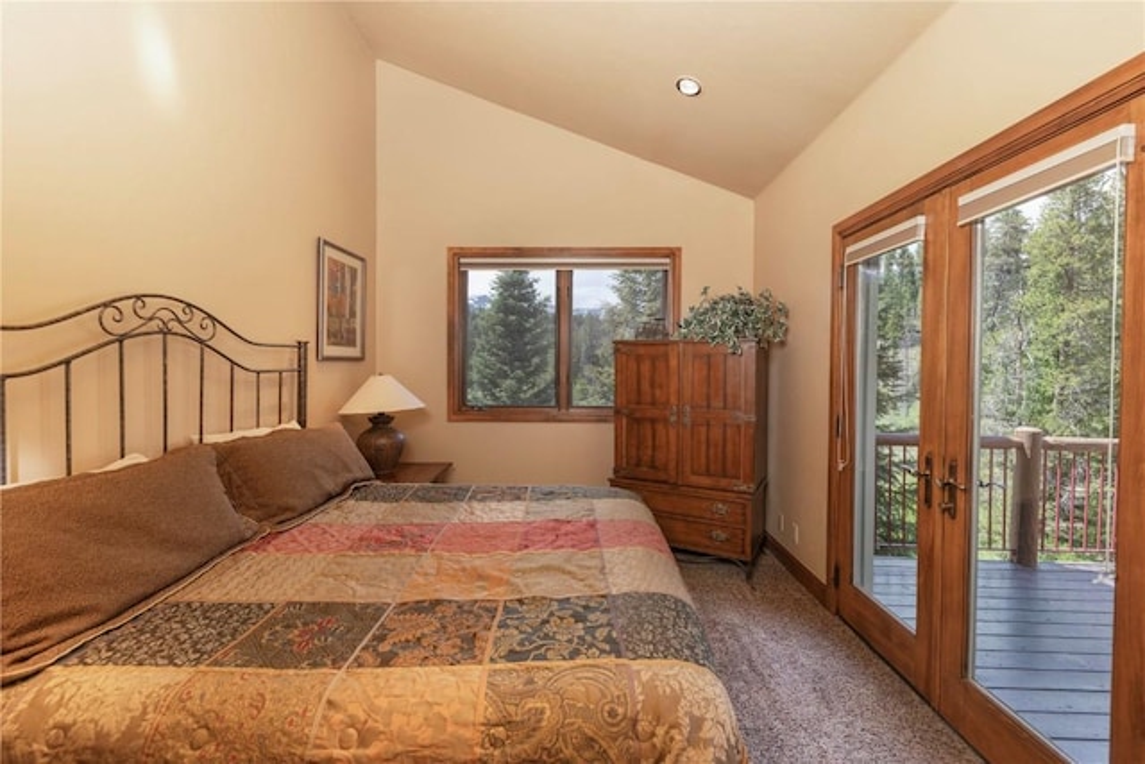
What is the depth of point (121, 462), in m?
1.83
